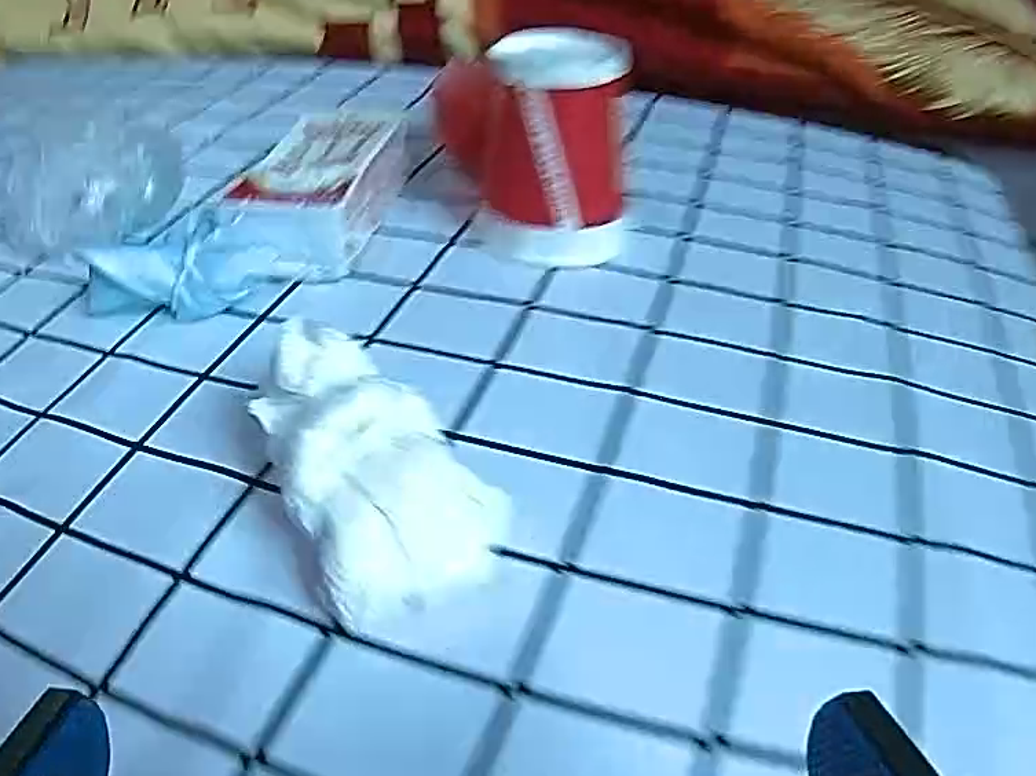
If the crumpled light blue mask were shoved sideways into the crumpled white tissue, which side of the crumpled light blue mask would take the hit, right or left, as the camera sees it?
Right.
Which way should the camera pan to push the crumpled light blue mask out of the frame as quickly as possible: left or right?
Right.
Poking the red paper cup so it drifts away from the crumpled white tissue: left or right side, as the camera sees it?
Left.
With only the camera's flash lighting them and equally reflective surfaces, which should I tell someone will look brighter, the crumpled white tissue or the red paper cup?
The crumpled white tissue.
